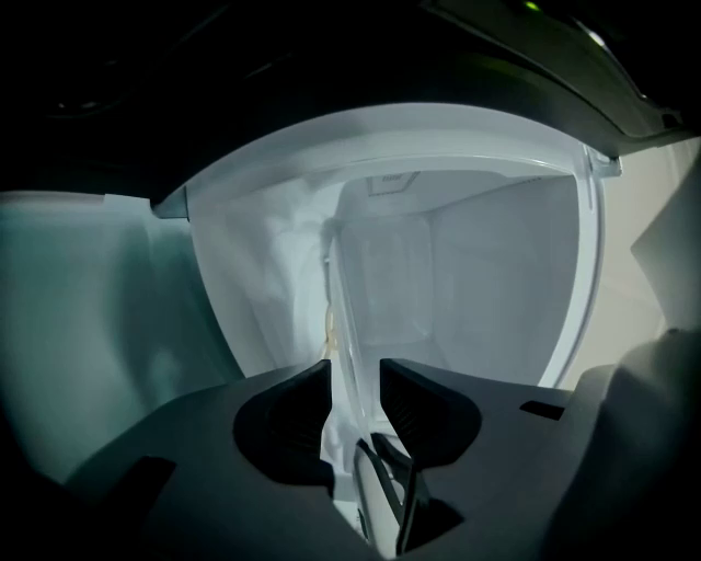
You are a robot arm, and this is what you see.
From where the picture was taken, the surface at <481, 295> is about 7.2 inches away.
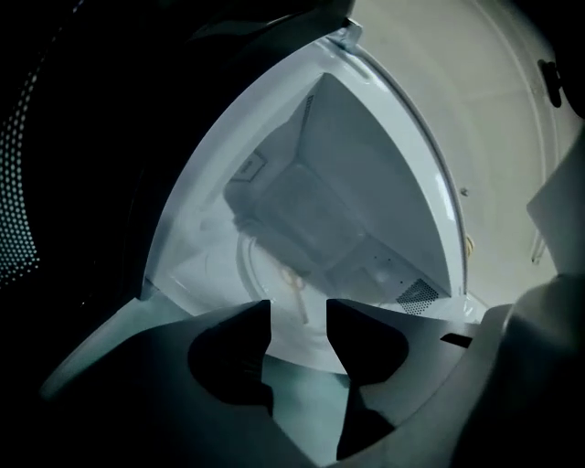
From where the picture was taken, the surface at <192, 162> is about 2.1 inches away.
